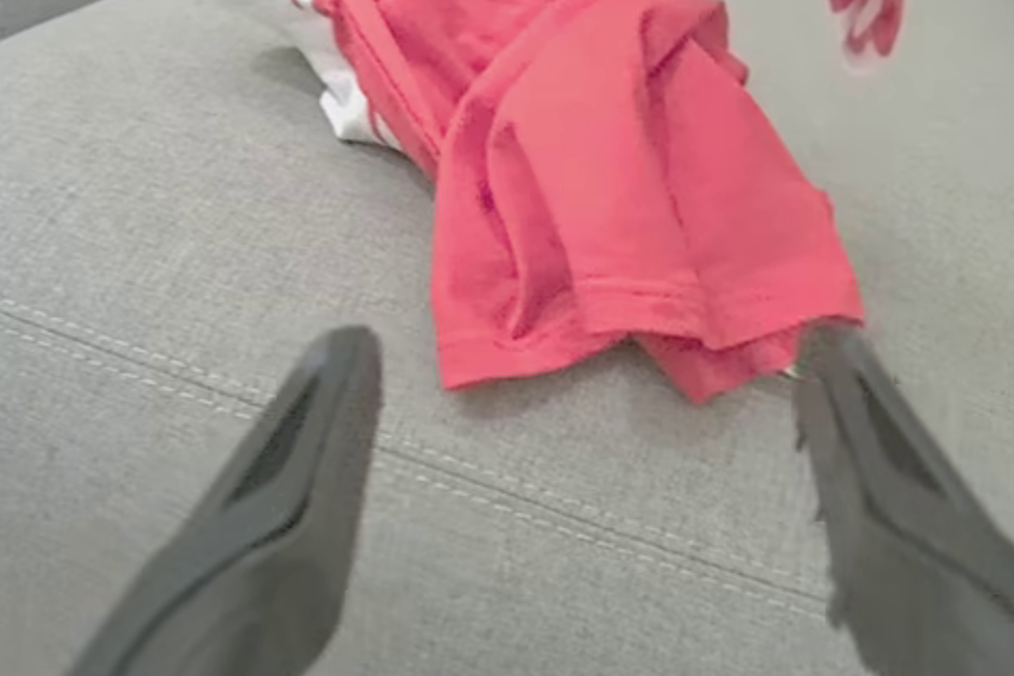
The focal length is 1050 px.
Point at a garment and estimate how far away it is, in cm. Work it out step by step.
Pixel: (633, 224)
Endpoints: (436, 215), (757, 106)
Size in the image = sqrt((757 - 436)^2 + (215 - 106)^2) = 339 px
Physical size ≈ 11.8 cm
Depth = focal length * physical size / size in the image = 1050 * 11.8 / 339 = 36.5 cm
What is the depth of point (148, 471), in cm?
33.9
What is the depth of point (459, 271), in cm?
34.6
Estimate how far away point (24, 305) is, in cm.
35.5
